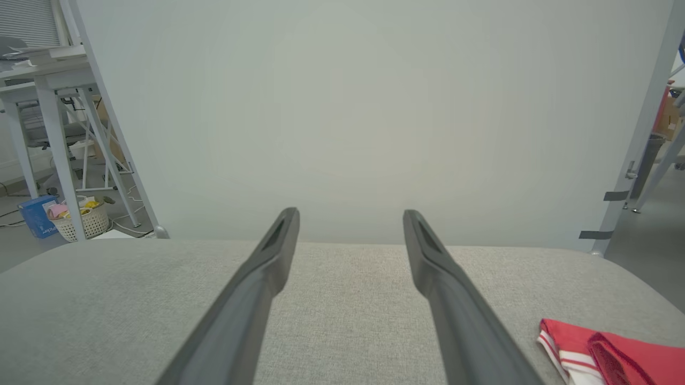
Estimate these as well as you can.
the wall at [343, 107] camera depth: 555 millimetres
camera range to pixel [199, 28]: 549 millimetres
pixel [154, 254] camera range: 464 millimetres
real distance the wall at [343, 107] to pixel [56, 262]: 624 millimetres
pixel [228, 203] depth value: 728 millimetres
